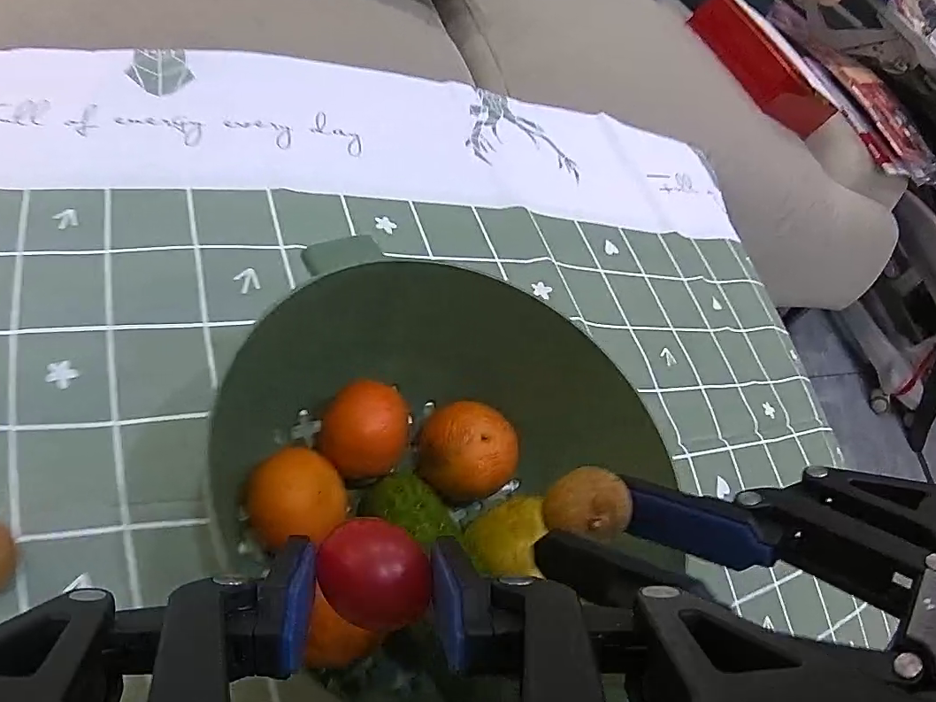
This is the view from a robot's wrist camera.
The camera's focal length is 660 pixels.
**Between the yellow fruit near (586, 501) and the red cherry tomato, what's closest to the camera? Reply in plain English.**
Comparing how far the yellow fruit near (586, 501) and the red cherry tomato are from the camera, the nearer is the red cherry tomato.

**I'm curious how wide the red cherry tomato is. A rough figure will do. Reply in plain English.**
The red cherry tomato is roughly 2 cm across.

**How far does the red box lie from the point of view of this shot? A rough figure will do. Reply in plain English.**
The camera depth at the red box is 82 cm.

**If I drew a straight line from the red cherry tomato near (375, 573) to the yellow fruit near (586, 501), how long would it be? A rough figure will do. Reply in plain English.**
Taking depth into account, the red cherry tomato near (375, 573) and the yellow fruit near (586, 501) are 8 cm apart.

